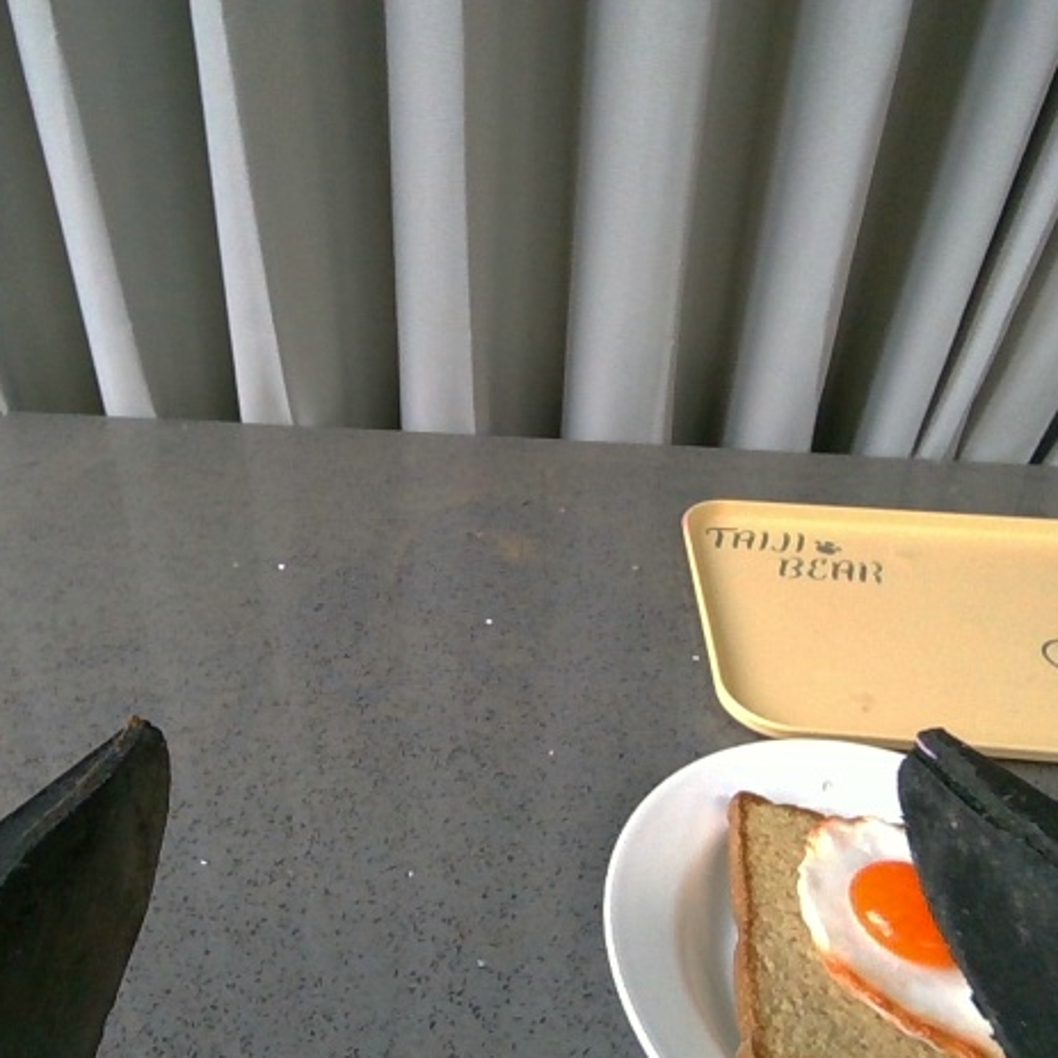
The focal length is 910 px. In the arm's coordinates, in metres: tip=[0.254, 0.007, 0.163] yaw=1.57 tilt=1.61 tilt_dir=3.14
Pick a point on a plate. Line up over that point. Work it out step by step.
Plate: at (666, 912)
Going straight down, the gripper lands: below the picture
Offset right in the picture ≈ 0.078 m
Offset up in the picture ≈ 0.154 m
Picture right, in the arm's axes = (cos(yaw), sin(yaw)) = (cos(1.57), sin(1.57)) = (0.001, 1.000)
Picture up, in the arm's axes = (-sin(yaw), cos(yaw)) = (-1.000, 0.001)
Move = offset right × picture right + offset up × picture up = 0.078 × (0.001, 1.000) + 0.154 × (-1.000, 0.001) = (-0.154, 0.078) m
New position = tip + move = (0.254, 0.007) + (-0.154, 0.078) = (0.100, 0.085) m
Length of the move = √((-0.154)² + 0.078²) = 0.173 m
Already lined up (within 0.02 m)? 0.173 ≥ 0.02, so no
